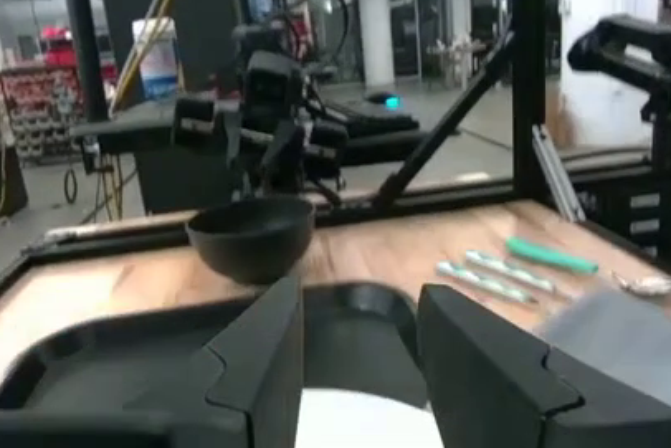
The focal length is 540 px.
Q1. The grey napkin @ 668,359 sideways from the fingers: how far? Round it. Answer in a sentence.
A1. The TCP must translate sideways to align with the grey napkin @ 668,359, by 24 cm to the right.

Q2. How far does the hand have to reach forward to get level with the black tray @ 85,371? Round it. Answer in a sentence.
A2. The forward distance from the fingertips along the gripper's pointing direction to the black tray @ 85,371 is 31 cm.

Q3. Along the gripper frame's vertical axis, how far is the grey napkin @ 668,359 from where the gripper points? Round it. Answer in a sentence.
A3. In gripper coordinates, the vertical delta from the gripper's pointing axis to the grey napkin @ 668,359 is 17 cm down.

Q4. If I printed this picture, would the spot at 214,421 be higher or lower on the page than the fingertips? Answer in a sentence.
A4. The spot at 214,421 is lower in the picture.

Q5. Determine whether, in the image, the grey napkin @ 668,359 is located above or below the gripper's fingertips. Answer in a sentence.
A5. In the image, the grey napkin @ 668,359 is below the gripper's fingertips.

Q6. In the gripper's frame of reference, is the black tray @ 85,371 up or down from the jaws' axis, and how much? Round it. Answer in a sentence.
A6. The up/down move of the end effector in its own frame that lines it up with the black tray @ 85,371 is 25 cm down.

